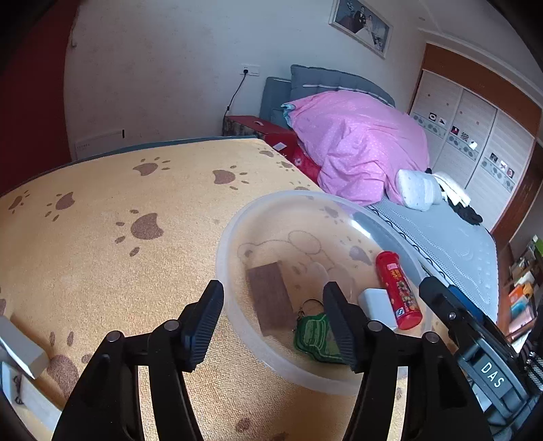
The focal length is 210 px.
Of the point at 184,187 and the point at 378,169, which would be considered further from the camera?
the point at 378,169

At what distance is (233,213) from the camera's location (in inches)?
9.64

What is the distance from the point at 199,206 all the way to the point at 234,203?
44mm

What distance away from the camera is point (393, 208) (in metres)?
1.024

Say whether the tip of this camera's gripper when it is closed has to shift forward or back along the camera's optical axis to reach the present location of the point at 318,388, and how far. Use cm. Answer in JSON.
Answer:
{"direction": "back", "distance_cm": 3.3}

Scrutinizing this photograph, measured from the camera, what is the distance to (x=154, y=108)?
107.7 cm

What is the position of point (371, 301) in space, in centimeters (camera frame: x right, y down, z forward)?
(9.1, 6.4, 16.8)

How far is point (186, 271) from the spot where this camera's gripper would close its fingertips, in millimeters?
88

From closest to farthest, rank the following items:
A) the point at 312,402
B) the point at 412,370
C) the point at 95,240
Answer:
the point at 412,370 → the point at 312,402 → the point at 95,240

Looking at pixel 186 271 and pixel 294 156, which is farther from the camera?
pixel 294 156

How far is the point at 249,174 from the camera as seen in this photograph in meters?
0.320

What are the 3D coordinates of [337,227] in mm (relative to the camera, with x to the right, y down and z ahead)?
(87, -4, 270)

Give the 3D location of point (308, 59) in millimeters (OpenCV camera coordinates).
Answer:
(314, -1491, 1357)

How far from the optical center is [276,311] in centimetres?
16.3

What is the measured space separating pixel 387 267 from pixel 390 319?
6.1 cm

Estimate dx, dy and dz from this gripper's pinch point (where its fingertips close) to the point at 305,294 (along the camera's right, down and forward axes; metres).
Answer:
(0.030, 0.024, 0.054)

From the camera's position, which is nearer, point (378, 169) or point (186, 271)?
point (186, 271)

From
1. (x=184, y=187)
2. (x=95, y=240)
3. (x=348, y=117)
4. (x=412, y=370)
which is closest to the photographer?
(x=412, y=370)

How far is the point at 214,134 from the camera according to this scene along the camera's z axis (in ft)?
4.769

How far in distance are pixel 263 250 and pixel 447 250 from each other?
1.202 meters

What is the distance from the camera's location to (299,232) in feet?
0.806

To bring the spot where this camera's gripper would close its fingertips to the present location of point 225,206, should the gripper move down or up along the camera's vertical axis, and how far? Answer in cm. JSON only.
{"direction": "up", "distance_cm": 6.4}

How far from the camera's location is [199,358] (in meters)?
0.070

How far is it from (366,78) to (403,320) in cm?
264.3

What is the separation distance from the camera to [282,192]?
0.790ft

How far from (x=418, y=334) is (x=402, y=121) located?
1.785 m

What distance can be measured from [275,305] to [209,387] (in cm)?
8.6
